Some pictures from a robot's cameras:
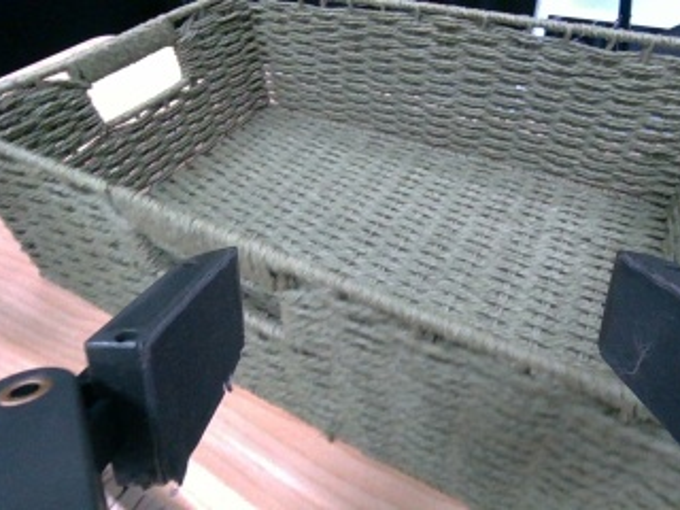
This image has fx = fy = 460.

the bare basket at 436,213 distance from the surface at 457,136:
0.081 metres
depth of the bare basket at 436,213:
0.341 metres
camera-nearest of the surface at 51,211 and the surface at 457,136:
the surface at 51,211
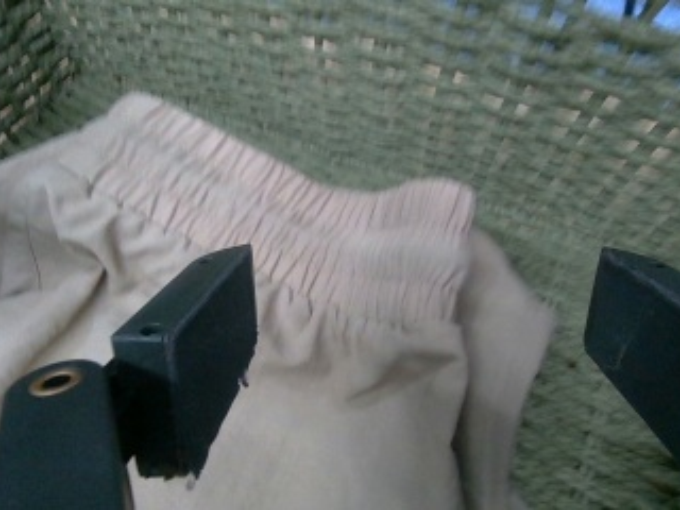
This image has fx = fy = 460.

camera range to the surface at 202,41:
0.224 metres
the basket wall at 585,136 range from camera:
0.161 metres
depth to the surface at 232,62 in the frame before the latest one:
0.416 metres
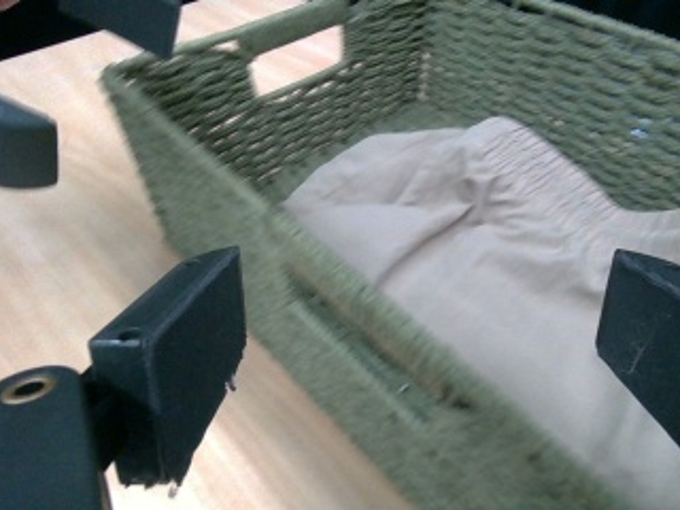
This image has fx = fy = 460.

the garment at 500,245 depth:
0.266 metres
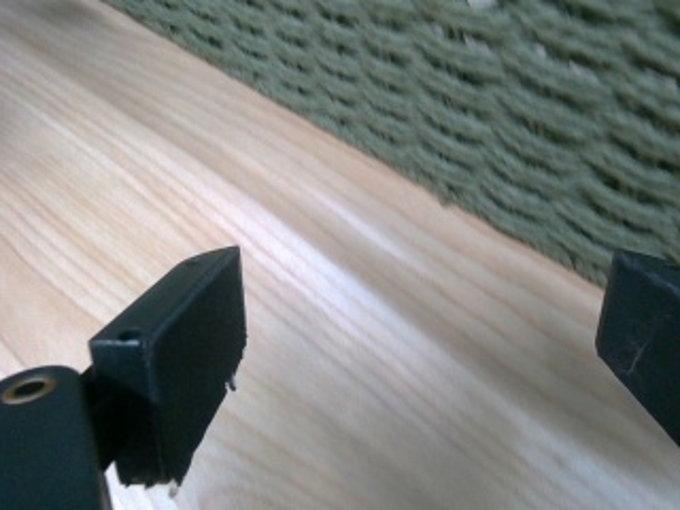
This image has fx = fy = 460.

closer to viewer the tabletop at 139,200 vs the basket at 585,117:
the basket
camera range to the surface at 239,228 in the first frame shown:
0.351 metres
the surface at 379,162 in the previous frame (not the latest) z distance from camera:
0.309 metres
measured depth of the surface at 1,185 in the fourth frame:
0.179 metres
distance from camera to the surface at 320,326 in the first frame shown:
0.172 metres
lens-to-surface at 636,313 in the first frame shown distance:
0.082 metres
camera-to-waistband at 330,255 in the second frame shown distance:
0.179 metres
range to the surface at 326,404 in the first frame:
0.212 metres
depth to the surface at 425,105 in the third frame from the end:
0.186 metres
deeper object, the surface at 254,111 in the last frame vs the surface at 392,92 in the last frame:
the surface at 254,111 in the last frame
